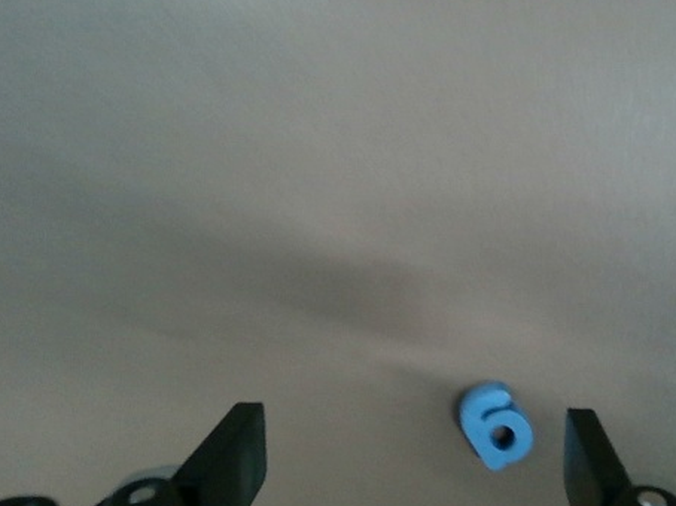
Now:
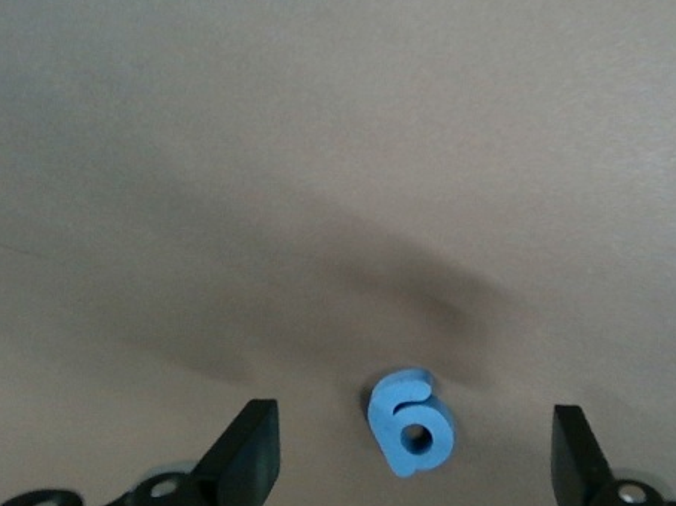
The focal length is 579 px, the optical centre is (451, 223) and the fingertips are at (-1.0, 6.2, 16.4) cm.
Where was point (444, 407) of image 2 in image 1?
[521, 409]
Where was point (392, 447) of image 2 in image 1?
[484, 447]
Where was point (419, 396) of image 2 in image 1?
[500, 403]
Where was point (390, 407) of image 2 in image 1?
[479, 415]
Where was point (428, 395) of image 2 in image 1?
[507, 401]
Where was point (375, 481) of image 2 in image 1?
[472, 476]
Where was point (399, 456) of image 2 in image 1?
[491, 453]
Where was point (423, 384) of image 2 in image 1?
[503, 393]
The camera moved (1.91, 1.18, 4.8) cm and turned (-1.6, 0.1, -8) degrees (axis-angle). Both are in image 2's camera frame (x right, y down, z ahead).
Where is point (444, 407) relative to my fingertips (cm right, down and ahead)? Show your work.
In image 1: (521, 409)
Lens distortion: small
Without the rotation = (521, 409) rotated by (1.6, -0.1, 8) degrees = (494, 399)
Parallax in x = 494 − 444 = 50 px
Pixels from centre = 494 − 451 = 43 px
Depth = (focal length × move right − pixels from centre × move ahead) ÷ parallax = (579 × 1.91 − 43 × 4.8) ÷ 50 = (1105.89 − 206.4) ÷ 50 = 899.49 ÷ 50 = 18.0 cm
Right of the camera = (x − centre x) × depth ÷ focal length = (444 − 451) × 18.0 ÷ 579 = -0.2 cm
Down from the camera = (y − centre y) × depth ÷ focal length = (407 − 223) × 18.0 ÷ 579 = 5.7 cm
Offset = (right, down, depth) − fingertips = (-0.2, 5.7, 18.0) − (-1.0, 6.2, 16.4) = (0.8, -0.5, 1.6) cm
Is that point where the fingertips would close? no
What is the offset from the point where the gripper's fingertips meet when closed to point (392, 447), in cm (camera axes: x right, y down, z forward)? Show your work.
In image 1: (484, 447)
Lens distortion: small
Without the rotation = (484, 447) rotated by (1.6, -0.1, 8) degrees = (453, 431)
Parallax in x = 453 − 392 = 61 px
Pixels from centre = 453 − 451 = 2 px
Depth = (focal length × move right − pixels from centre × move ahead) ÷ parallax = (579 × 1.91 − 2 × 4.8) ÷ 61 = (1105.89 − 9.6) ÷ 61 = 1096.29 ÷ 61 = 18.0 cm
Right of the camera = (x − centre x) × depth ÷ focal length = (392 − 451) × 18.0 ÷ 579 = -1.8 cm
Down from the camera = (y − centre y) × depth ÷ focal length = (447 − 223) × 18.0 ÷ 579 = 7.0 cm
Offset = (right, down, depth) − fingertips = (-1.8, 7.0, 18.0) − (-1.0, 6.2, 16.4) = (-0.8, 0.8, 1.6) cm
Is that point where the fingertips would close? maybe
